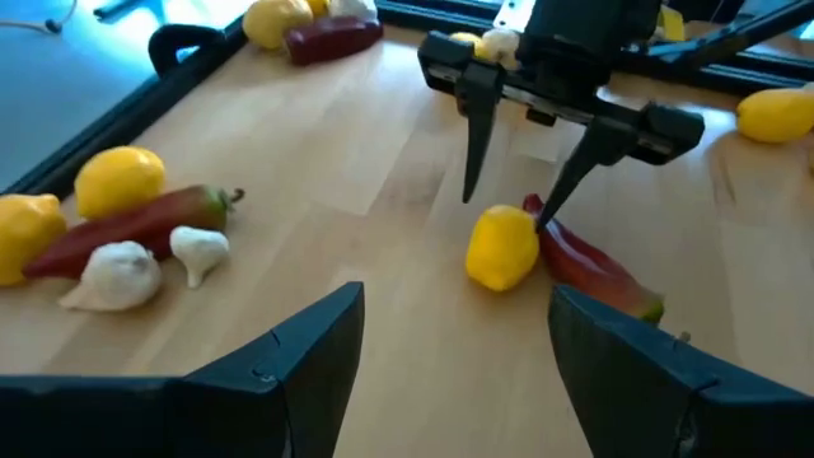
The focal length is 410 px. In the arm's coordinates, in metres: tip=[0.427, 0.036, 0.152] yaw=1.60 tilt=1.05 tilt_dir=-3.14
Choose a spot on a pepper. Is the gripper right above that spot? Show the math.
Pepper: pixel (196, 208)
Going straight down, the gripper lands at: (415, 449)
Error right in the image ~ -0.160 m
Error up in the image ~ 0.147 m
Image right, in the arm's axes = (cos(yaw), sin(yaw)) = (cos(1.60), sin(1.60)) = (-0.029, 1.000)
Image up, in the arm's axes = (-sin(yaw), cos(yaw)) = (-1.000, -0.029)
Move = error right * image right + error up * image up = -0.160 * (-0.029, 1.000) + 0.147 * (-1.000, -0.029) = (-0.142, -0.164) m
Goal = tip + move = (0.427, 0.036) + (-0.142, -0.164) = (0.285, -0.128) m
Distance to move = sqrt((-0.142)**2 + (-0.164)**2) = 0.217 m
Lined up (within 0.02 m)? 0.217 >= 0.02, so no
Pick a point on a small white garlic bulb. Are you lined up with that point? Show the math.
Small white garlic bulb: pixel (199, 246)
Going straight down, the gripper lands at: (415, 449)
Error right in the image ~ -0.150 m
Error up in the image ~ 0.116 m
Image right, in the arm's axes = (cos(yaw), sin(yaw)) = (cos(1.60), sin(1.60)) = (-0.029, 1.000)
Image up, in the arm's axes = (-sin(yaw), cos(yaw)) = (-1.000, -0.029)
Move = error right * image right + error up * image up = -0.150 * (-0.029, 1.000) + 0.116 * (-1.000, -0.029) = (-0.112, -0.153) m
Goal = tip + move = (0.427, 0.036) + (-0.112, -0.153) = (0.315, -0.117) m
Distance to move = sqrt((-0.112)**2 + (-0.153)**2) = 0.190 m
Lined up (within 0.02 m)? 0.190 >= 0.02, so no
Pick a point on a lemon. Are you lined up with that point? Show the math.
Lemon: pixel (120, 178)
Going straight down, the gripper lands at: (415, 449)
Error right in the image ~ -0.219 m
Error up in the image ~ 0.165 m
Image right, in the arm's axes = (cos(yaw), sin(yaw)) = (cos(1.60), sin(1.60)) = (-0.029, 1.000)
Image up, in the arm's axes = (-sin(yaw), cos(yaw)) = (-1.000, -0.029)
Move = error right * image right + error up * image up = -0.219 * (-0.029, 1.000) + 0.165 * (-1.000, -0.029) = (-0.159, -0.224) m
Goal = tip + move = (0.427, 0.036) + (-0.159, -0.224) = (0.268, -0.188) m
Distance to move = sqrt((-0.159)**2 + (-0.224)**2) = 0.275 m
Lined up (within 0.02 m)? 0.275 >= 0.02, so no
